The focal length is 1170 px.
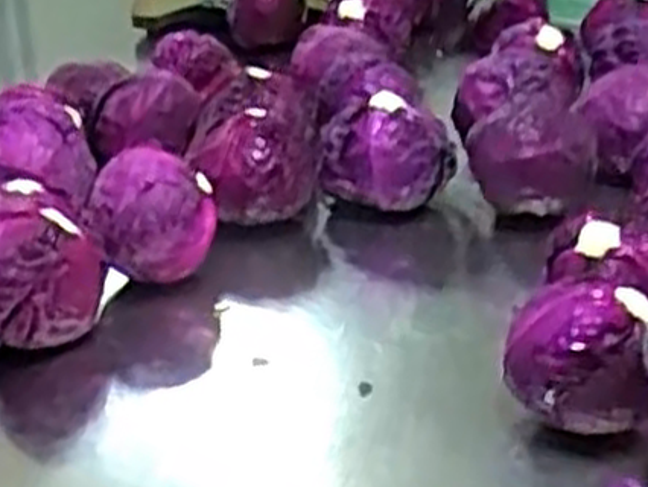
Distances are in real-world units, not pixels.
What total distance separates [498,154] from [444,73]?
0.38 metres

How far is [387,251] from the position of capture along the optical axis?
41.53 inches

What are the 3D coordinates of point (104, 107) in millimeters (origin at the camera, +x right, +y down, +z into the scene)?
(-209, -129, 1099)

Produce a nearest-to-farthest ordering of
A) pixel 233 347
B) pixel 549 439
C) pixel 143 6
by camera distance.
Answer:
1. pixel 549 439
2. pixel 233 347
3. pixel 143 6

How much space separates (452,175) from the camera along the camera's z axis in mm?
1046

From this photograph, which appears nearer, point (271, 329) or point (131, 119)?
point (271, 329)

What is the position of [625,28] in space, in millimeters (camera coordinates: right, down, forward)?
(302, -216, 1185)

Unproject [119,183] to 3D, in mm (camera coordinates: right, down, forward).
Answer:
(-157, -46, 891)

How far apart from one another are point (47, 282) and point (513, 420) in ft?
1.10

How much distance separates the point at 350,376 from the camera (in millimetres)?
821

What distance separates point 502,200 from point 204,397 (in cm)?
33.7

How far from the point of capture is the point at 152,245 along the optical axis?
885 millimetres

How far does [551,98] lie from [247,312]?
0.33 metres

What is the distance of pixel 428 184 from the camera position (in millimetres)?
1012

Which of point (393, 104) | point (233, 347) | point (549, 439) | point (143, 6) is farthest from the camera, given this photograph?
point (143, 6)

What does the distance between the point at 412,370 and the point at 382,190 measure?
236 millimetres

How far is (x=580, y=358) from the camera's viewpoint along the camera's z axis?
2.316ft

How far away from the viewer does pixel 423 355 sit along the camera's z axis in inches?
33.06

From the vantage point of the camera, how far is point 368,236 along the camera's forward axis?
106.0cm

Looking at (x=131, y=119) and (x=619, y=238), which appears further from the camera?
(x=131, y=119)

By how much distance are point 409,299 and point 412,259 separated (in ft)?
0.30

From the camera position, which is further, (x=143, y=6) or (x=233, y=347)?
(x=143, y=6)

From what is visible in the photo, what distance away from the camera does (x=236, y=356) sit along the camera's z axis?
2.825 feet
